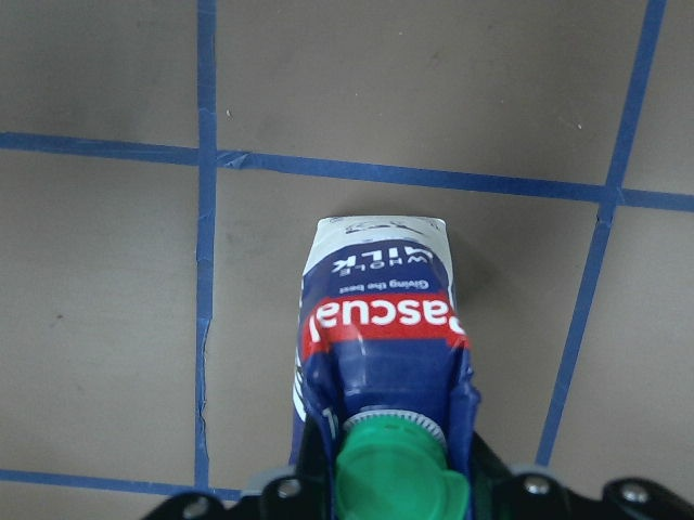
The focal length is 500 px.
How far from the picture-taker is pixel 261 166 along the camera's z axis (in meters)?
0.291

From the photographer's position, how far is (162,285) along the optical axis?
0.313 metres

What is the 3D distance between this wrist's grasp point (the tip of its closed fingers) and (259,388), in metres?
0.191

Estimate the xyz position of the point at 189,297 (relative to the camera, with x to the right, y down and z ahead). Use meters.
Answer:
(-0.100, 0.023, 0.316)

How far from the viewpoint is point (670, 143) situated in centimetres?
28.7

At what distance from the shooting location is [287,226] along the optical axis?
0.302 m

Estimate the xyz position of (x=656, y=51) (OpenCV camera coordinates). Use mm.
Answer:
(167, -113, 272)

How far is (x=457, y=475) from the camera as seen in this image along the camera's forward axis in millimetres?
129

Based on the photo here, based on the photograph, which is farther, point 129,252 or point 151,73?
point 129,252

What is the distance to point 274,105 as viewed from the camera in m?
0.281

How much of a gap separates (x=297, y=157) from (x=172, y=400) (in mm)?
184

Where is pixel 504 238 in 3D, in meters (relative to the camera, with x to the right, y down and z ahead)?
(0.094, -0.013, 0.304)

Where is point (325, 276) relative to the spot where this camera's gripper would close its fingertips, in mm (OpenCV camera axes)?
(-20, -52, 18)

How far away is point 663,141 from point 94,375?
37.8cm

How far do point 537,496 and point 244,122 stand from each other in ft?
0.784

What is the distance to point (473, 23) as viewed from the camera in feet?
0.879

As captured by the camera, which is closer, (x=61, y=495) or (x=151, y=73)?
(x=151, y=73)

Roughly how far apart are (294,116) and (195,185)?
0.071 m

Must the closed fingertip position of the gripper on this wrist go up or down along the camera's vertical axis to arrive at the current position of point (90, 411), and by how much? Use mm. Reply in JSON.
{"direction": "down", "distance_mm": 45}

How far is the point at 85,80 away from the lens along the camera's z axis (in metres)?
0.277

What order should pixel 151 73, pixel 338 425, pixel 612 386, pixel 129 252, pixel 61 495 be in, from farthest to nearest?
pixel 61 495
pixel 612 386
pixel 129 252
pixel 151 73
pixel 338 425

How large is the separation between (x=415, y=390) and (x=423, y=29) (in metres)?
0.207

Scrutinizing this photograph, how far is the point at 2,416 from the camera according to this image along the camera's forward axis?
34.2 centimetres

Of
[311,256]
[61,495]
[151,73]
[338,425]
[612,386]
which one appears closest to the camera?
[338,425]

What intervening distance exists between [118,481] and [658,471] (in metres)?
0.385

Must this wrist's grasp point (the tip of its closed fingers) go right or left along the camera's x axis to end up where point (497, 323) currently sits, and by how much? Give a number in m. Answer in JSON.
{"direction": "right", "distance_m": 0.082}

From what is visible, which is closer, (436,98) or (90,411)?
(436,98)
